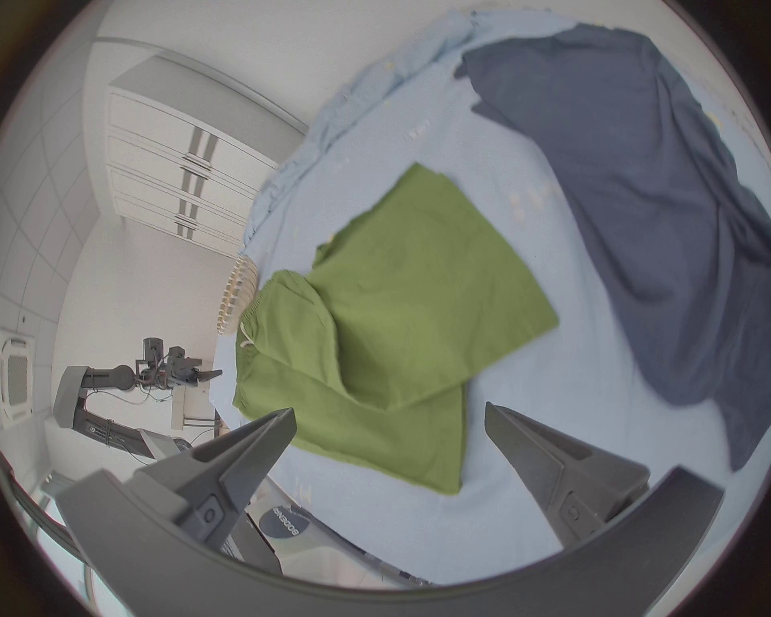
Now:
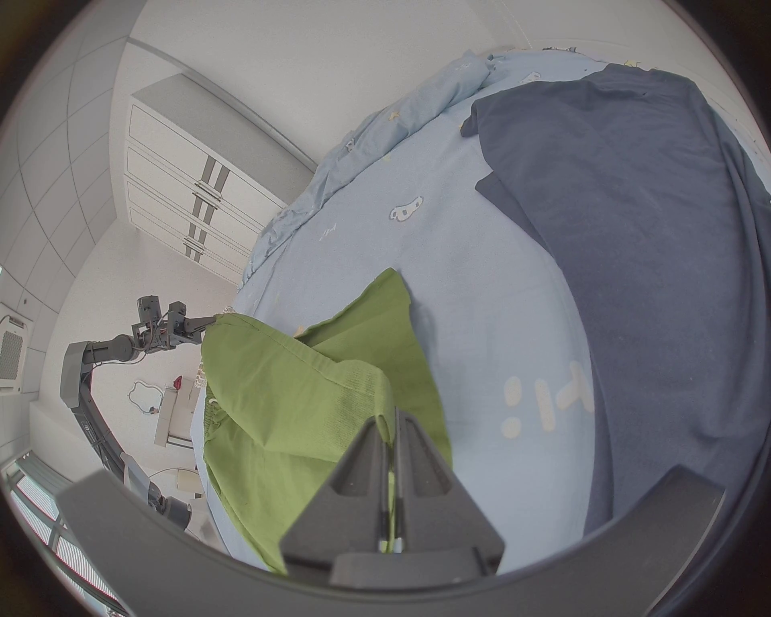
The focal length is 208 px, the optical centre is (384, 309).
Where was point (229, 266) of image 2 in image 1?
[223, 238]
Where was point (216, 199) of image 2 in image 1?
[206, 169]
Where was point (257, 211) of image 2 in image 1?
[249, 176]
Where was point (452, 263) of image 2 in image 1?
[461, 150]
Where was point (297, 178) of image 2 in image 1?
[288, 139]
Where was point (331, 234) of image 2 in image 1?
[346, 164]
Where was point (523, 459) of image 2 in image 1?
[532, 226]
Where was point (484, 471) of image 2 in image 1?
[510, 241]
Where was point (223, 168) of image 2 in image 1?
[211, 136]
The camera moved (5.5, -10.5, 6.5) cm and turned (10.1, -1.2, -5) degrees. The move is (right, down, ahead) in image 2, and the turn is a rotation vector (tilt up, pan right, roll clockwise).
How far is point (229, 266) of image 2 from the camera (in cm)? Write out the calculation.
In image 1: (223, 238)
Lens distortion: too large to triangulate
Depth ≈ 187.0 cm
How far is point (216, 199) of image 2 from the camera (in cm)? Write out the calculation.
In image 1: (206, 169)
Lens distortion: too large to triangulate
Depth ≈ 115.2 cm
